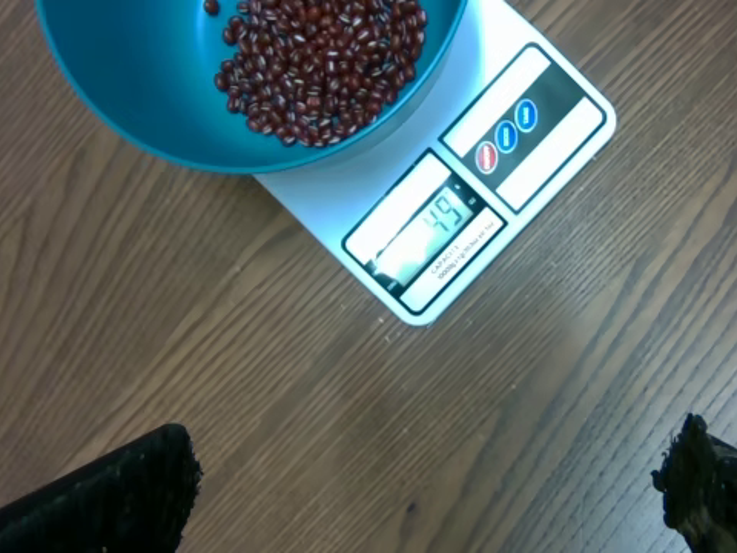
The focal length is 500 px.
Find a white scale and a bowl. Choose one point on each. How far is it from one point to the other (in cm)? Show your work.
White scale: pixel (416, 206), depth ~ 25.4 cm
Bowl: pixel (140, 51), depth ~ 22.3 cm
Gap across the image ~ 14.0 cm
Depth gap = 25.4 - 22.3 = 3.1 cm
Distance = sqrt(gap across the image**2 + depth gap**2) = sqrt(14.0**2 + 3.1**2) = 14.3 cm
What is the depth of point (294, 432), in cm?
27.8
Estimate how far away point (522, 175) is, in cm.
25.2
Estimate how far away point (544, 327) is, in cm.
26.6
